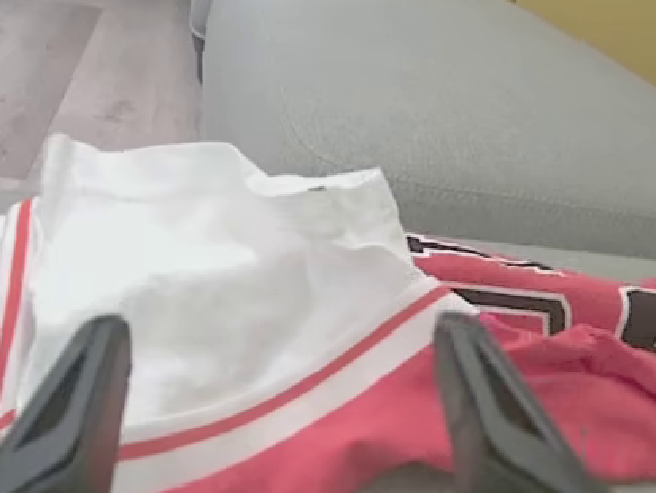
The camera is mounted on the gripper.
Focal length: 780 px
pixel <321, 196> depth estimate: 24.0 centimeters.
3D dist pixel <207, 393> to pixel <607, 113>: 67.7 centimeters.
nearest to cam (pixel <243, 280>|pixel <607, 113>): Pixel <243, 280>.
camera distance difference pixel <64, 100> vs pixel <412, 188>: 89.1 centimeters.
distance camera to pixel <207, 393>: 20.4 centimeters.
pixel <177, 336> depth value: 20.5 centimeters.
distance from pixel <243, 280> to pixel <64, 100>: 138.8 centimeters.
